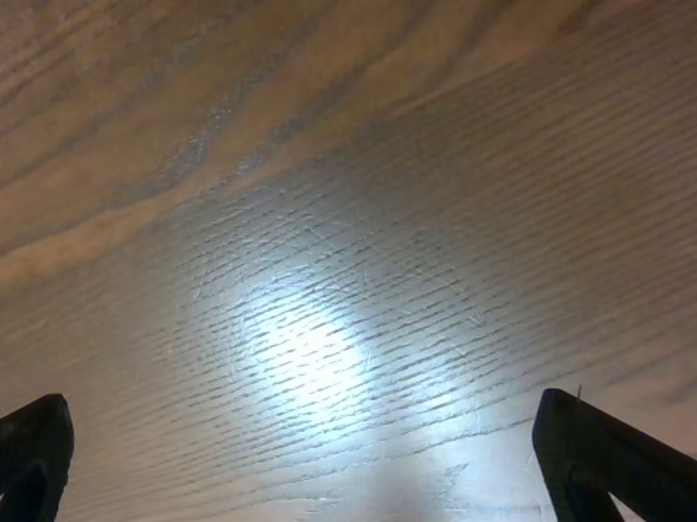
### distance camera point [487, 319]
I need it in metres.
0.223

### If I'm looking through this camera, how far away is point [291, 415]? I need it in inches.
9.6

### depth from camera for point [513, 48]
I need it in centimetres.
18.1

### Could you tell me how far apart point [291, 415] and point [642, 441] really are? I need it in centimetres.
19.1

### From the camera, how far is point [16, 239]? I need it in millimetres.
206

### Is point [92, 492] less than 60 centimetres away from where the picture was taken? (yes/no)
yes

